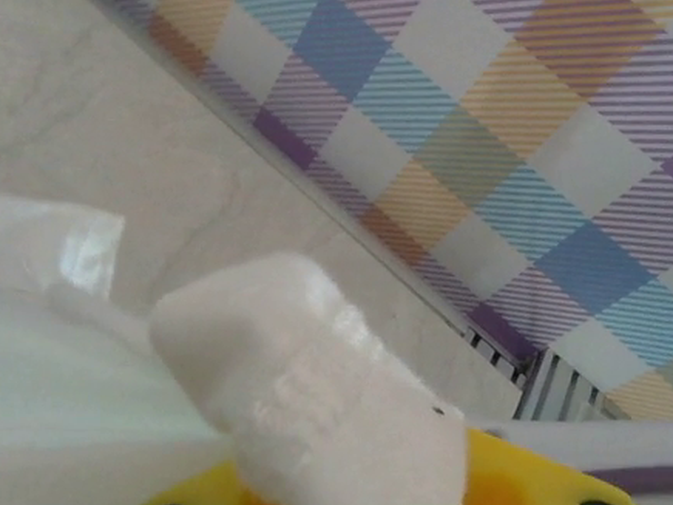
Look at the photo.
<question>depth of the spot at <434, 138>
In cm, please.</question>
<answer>It's roughly 62.0 cm from the lens.</answer>
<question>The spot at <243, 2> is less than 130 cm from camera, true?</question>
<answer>Yes.</answer>
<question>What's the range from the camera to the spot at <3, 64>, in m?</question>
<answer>The spot at <3, 64> sits about 0.571 m away.</answer>
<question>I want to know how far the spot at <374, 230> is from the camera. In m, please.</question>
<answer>Maybe 0.736 m.</answer>
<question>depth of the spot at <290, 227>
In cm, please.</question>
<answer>That's 62.3 cm.</answer>
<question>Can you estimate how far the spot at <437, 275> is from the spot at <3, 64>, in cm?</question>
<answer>Approximately 50.1 cm.</answer>
